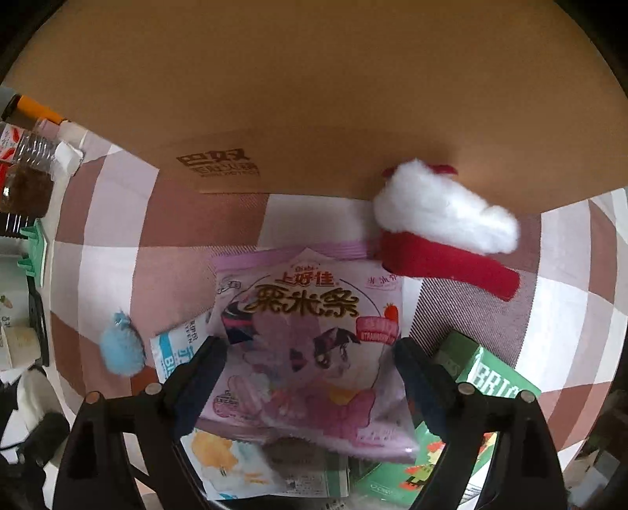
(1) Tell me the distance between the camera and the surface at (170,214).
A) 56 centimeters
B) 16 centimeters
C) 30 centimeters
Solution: B
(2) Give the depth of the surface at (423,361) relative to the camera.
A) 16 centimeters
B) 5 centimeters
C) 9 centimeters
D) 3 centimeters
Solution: C
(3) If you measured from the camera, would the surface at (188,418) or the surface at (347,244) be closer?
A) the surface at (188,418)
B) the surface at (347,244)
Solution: A
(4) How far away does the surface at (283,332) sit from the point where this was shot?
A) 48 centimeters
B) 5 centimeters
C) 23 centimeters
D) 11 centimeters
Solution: D
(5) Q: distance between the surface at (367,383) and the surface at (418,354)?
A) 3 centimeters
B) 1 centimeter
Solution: A
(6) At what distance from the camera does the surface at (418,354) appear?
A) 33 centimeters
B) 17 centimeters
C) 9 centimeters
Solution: C
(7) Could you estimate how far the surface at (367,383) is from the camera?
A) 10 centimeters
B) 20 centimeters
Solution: A
